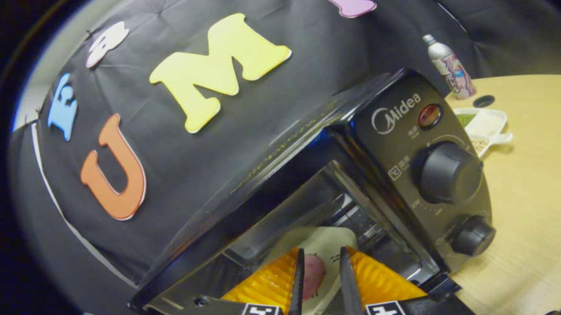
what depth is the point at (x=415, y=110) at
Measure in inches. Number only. 3.0
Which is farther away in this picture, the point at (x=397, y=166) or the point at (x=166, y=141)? point at (x=166, y=141)
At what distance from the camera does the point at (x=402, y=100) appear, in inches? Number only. 3.0
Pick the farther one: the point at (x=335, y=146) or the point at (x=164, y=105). point at (x=164, y=105)
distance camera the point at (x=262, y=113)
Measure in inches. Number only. 19.5
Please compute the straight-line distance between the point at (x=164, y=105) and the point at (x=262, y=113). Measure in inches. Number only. 11.0
